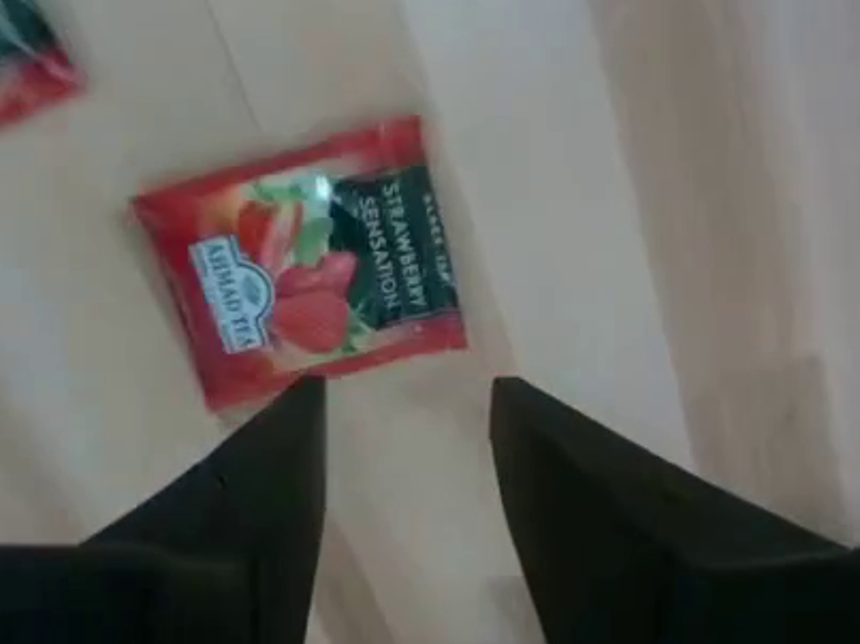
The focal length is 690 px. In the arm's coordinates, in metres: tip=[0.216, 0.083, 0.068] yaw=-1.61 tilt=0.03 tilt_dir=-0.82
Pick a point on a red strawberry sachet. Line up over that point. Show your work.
Red strawberry sachet: pixel (301, 235)
Spot straight below the gripper: (379, 253)
Offset right in the picture ~ -0.020 m
Offset up in the picture ~ 0.004 m
Picture right, in the arm's axes = (cos(yaw), sin(yaw)) = (cos(-1.61), sin(-1.61)) = (-0.039, -0.999)
Picture up, in the arm's axes = (-sin(yaw), cos(yaw)) = (0.999, -0.039)
Move = offset right * picture right + offset up * picture up = -0.020 * (-0.039, -0.999) + 0.004 * (0.999, -0.039) = (0.005, 0.020) m
Goal = tip + move = (0.216, 0.083) + (0.005, 0.020) = (0.221, 0.103) m
Length of the move = sqrt(0.005**2 + 0.020**2) = 0.021 m
Lined up already (within 0.02 m)? 0.021 >= 0.02, so no
